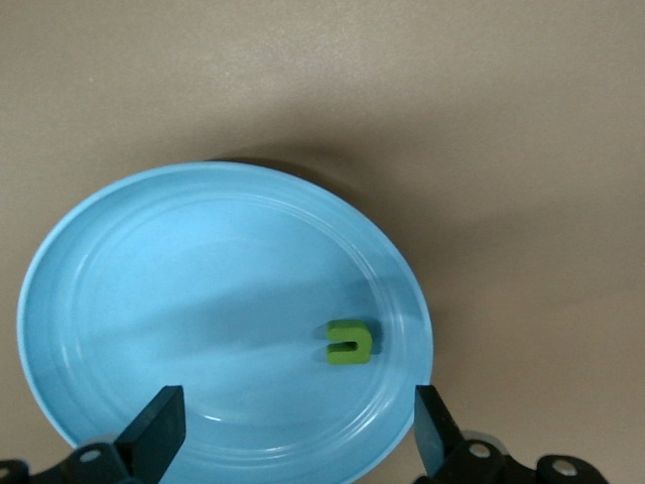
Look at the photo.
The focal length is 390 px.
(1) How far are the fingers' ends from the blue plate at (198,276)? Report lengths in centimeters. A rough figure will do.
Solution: 8
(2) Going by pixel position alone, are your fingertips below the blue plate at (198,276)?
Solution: yes
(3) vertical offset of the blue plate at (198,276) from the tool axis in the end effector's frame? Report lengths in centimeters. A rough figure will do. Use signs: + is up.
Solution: 4
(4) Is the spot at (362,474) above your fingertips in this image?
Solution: no
